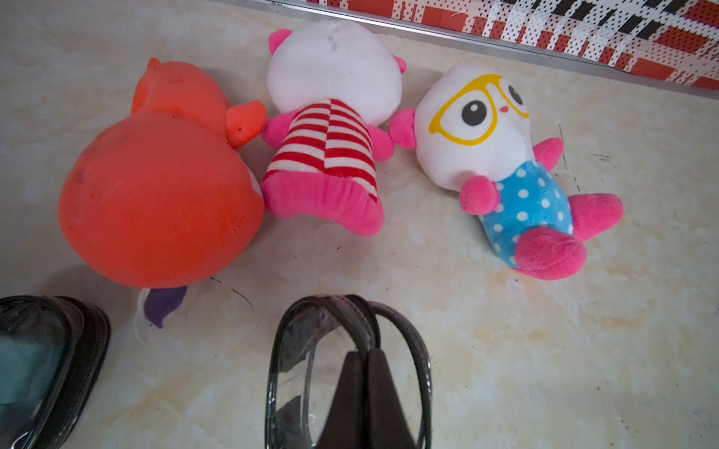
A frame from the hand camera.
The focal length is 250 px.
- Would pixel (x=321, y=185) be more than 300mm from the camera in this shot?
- no
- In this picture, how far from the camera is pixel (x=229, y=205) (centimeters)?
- 16.1cm
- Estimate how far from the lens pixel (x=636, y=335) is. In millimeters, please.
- 259mm
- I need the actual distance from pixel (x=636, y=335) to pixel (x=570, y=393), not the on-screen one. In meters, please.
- 0.101m
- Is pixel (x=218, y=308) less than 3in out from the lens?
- no
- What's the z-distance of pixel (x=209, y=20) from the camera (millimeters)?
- 311mm
